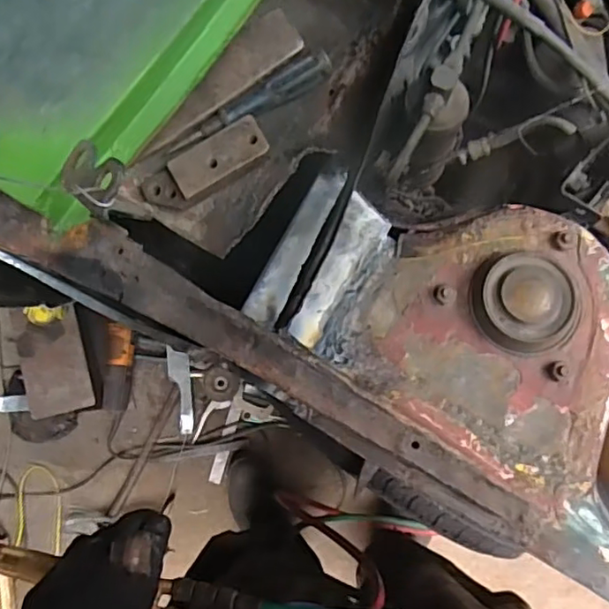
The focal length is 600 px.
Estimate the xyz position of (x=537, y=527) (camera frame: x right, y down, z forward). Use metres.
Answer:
(0.162, 0.155, 0.414)

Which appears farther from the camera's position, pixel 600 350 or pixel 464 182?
pixel 464 182

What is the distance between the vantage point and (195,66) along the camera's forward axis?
41.2 centimetres

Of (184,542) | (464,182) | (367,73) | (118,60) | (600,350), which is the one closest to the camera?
(118,60)

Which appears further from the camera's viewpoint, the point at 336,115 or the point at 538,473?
the point at 336,115

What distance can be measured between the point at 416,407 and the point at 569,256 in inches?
6.33

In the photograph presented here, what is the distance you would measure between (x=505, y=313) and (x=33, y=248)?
339 millimetres

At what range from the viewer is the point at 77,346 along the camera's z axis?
117.2 cm

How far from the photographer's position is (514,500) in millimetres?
415

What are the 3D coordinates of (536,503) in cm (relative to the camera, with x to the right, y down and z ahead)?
(16.2, 13.9, 41.7)

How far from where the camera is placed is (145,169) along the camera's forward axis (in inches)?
21.29

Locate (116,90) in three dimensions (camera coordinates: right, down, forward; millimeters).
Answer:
(-123, -140, 390)

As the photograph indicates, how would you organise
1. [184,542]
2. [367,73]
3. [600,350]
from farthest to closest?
[184,542] > [367,73] > [600,350]

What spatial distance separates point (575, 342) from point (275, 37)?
1.161 ft

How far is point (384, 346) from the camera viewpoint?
453 mm

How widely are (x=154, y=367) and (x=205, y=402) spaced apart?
0.154 m

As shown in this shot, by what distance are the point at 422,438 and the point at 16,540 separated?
1.299 m

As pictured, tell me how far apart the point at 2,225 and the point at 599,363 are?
0.437 m

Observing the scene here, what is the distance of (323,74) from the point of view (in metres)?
0.504

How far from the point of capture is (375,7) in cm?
50.1

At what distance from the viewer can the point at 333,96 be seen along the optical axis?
0.515 metres

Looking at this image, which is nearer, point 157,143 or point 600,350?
point 600,350

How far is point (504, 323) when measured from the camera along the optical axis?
0.424m
